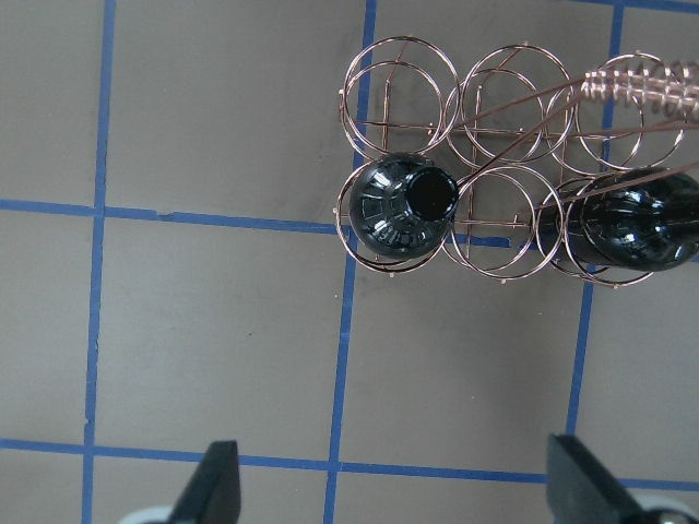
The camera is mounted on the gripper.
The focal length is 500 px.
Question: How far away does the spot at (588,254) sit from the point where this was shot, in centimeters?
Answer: Around 38.3 cm.

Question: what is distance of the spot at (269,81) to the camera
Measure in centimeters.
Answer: Around 47.6 cm.

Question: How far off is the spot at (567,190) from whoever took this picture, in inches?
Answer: Around 19.2 in.

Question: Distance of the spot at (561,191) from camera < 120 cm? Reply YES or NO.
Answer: YES.

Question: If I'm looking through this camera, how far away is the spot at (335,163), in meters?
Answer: Around 0.485 m.

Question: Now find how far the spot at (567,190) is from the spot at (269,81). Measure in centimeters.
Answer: Around 30.4 cm.

